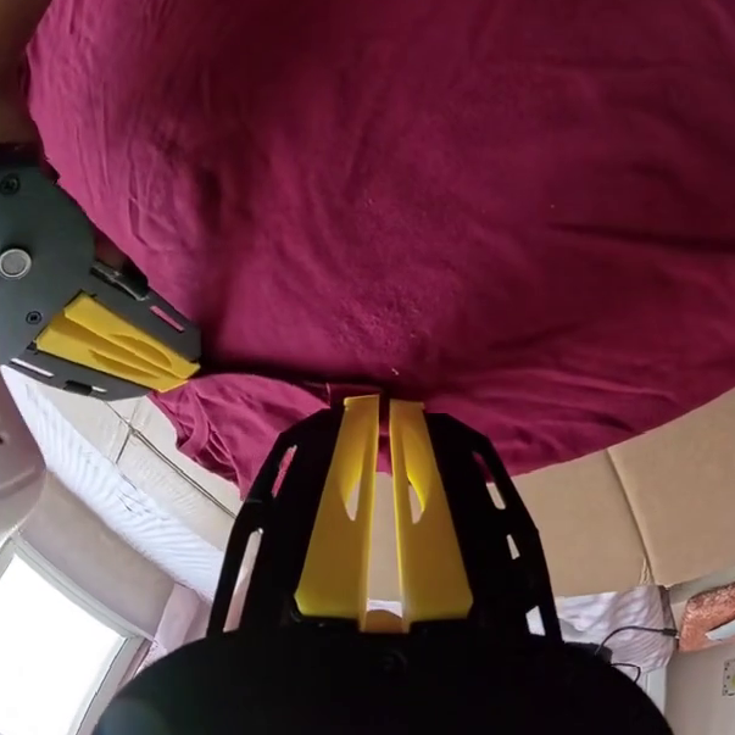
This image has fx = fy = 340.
distance camera to the point at <571, 210> ... 176 mm
the point at <171, 265> compared to the point at <241, 124>, nearer ... the point at <241, 124>
range the point at <224, 327> to the point at <177, 285> ... 69 mm
depth margin the point at <307, 402> over the point at <328, 289> ... 77 mm
depth reading for the point at <224, 327> ... 336 mm
Euclidean the point at <571, 210>–the point at <307, 402> ... 285 mm
camera depth of the point at <177, 285> ... 322 mm
